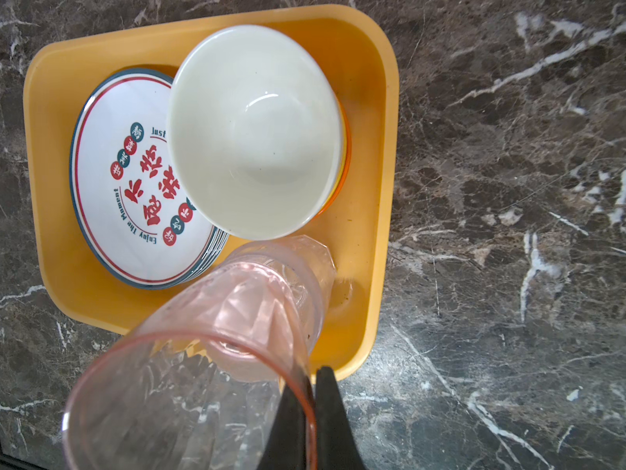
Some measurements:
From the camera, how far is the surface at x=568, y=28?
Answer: About 19.0 centimeters.
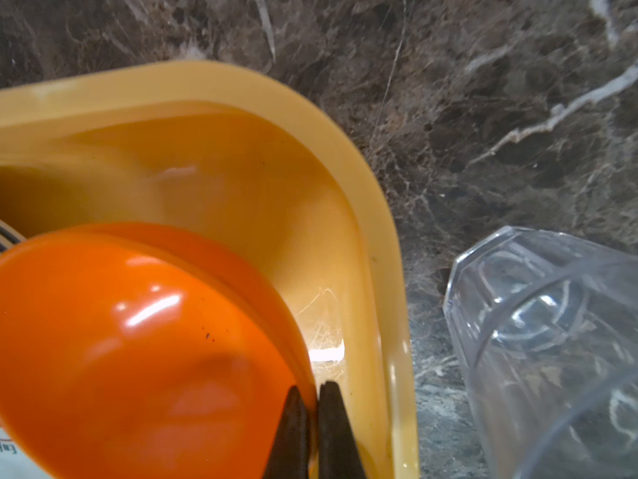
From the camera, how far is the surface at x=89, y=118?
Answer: About 7.3 centimeters.
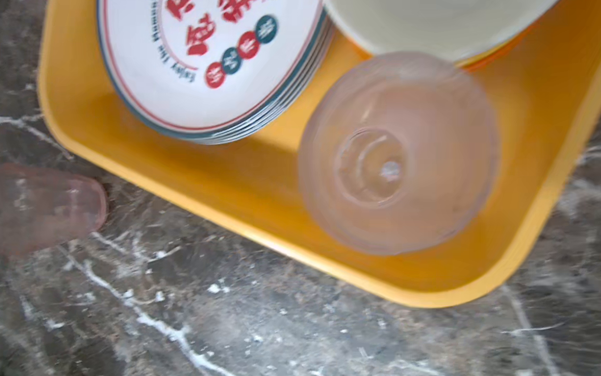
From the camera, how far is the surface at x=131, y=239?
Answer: About 33.3 centimeters.
